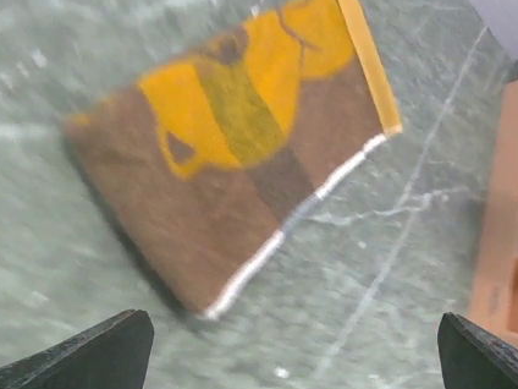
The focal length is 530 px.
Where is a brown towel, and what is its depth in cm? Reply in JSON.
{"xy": [219, 144], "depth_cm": 33.0}
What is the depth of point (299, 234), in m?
0.39
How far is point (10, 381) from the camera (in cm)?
9.4
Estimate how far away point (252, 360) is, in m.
0.35
